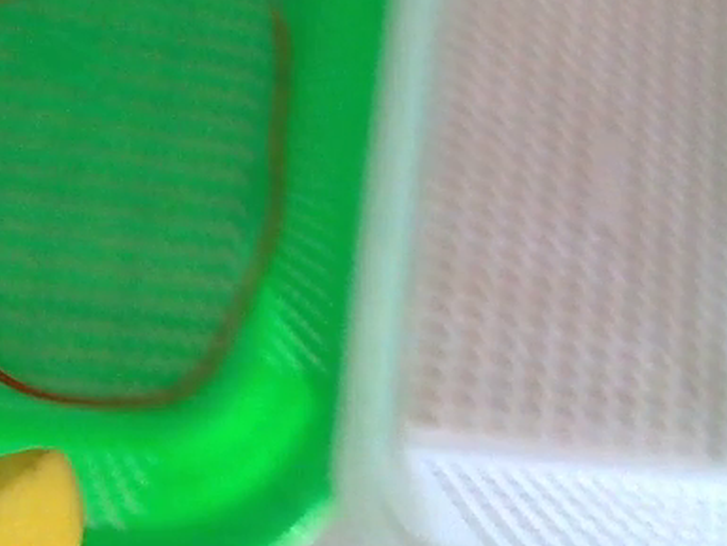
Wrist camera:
| TCP advance needed to reach the green perforated plastic basket seen at x=348, y=136 (cm) | 17.1 |
| the green perforated plastic basket seen at x=348, y=136 left/right of gripper | left |
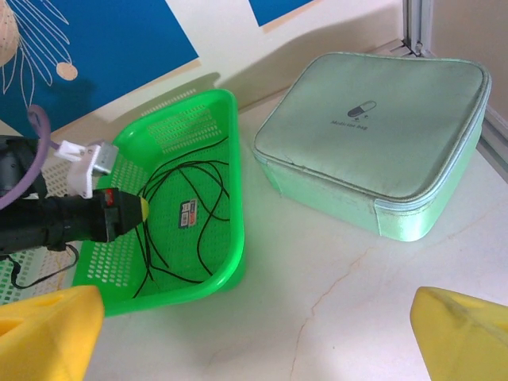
| TCP advance needed to reach the mint-green zipped pouch (cm) | 30.4 |
| the mint-green zipped pouch left/right of gripper | right |
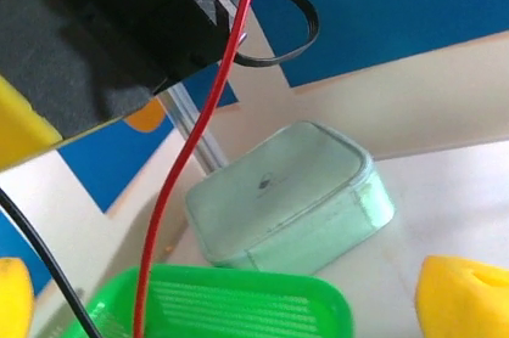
| TCP advance needed to reach the green tray seen at x=336, y=313 (cm) | 24.6 |
| the green tray seen at x=336, y=313 left/right of gripper | right |
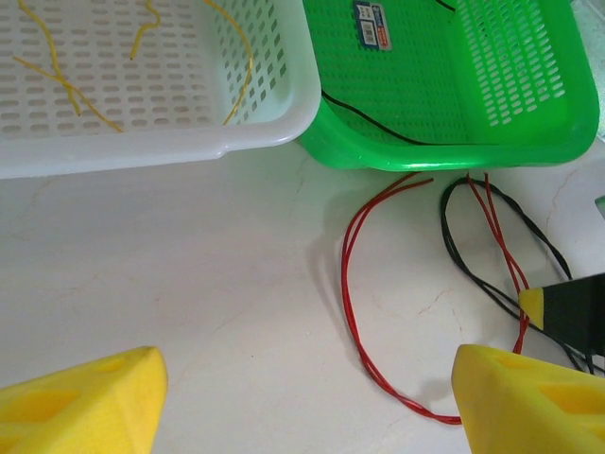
| TCP advance needed to reach the green basket seen at x=529, y=113 (cm) | 28.1 |
| the green basket seen at x=529, y=113 left/right of gripper | right |
